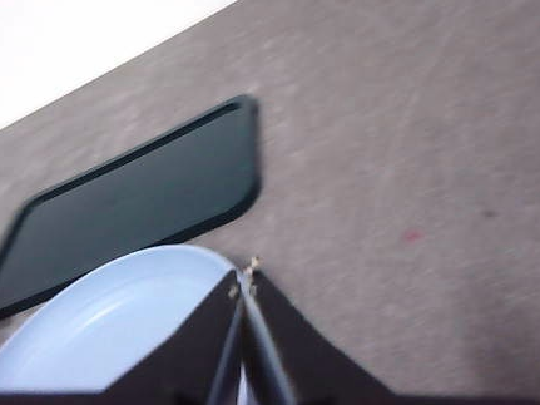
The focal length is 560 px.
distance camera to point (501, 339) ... 23.2 centimeters
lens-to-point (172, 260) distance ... 34.5 centimeters
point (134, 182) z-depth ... 48.3 centimeters
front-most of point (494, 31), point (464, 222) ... point (464, 222)
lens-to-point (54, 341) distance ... 36.2 centimeters
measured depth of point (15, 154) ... 71.5 centimeters
